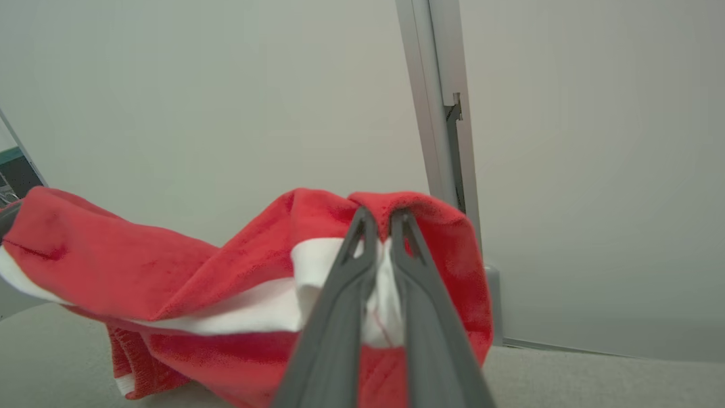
Query: Please tell me the depth of pixel <603, 202> as seen from the camera. I need it in centimeters.
Result: 39.9
Query: Let me check the distance from pixel <131, 146> to pixel <370, 105>. I need it in centimeters.
Result: 54.2
Query: Quick sanity check: pixel <88, 383> more than 50 centimeters out from the camera? (yes/no)
Result: no
Query: What's the range from the camera to pixel <355, 134> in centimeters?
Result: 48.8
